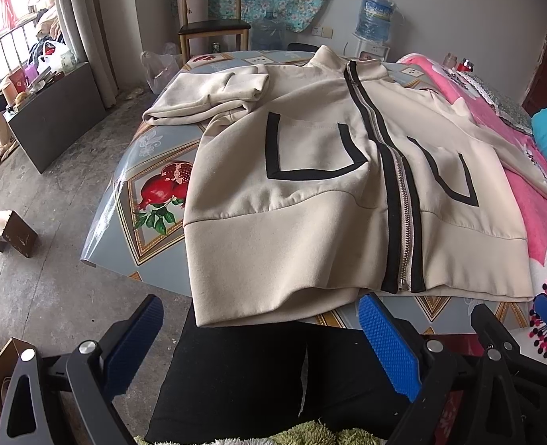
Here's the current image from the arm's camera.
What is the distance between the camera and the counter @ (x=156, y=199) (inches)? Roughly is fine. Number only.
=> 10
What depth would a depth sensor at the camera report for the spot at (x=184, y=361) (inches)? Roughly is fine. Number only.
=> 8
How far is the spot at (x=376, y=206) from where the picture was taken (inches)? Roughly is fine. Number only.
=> 9
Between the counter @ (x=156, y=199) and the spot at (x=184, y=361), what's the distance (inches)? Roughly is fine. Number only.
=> 7
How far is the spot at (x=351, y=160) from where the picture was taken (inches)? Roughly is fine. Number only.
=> 11
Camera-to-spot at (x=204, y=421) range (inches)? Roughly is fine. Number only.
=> 6
